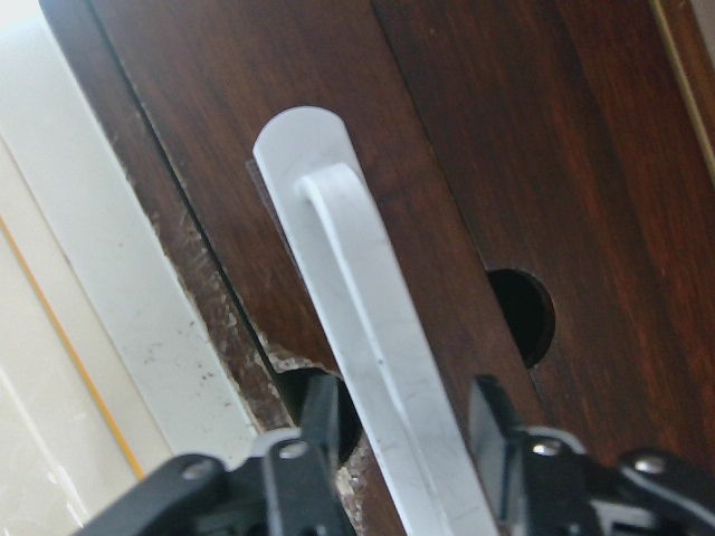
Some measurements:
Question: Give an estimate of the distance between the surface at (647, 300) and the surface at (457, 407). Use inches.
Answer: 3.3 inches.

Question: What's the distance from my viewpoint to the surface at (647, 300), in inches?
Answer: 7.7 inches.

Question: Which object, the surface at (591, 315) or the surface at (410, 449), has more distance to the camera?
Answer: The surface at (591, 315).

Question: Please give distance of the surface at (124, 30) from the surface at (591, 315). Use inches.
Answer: 7.2 inches.

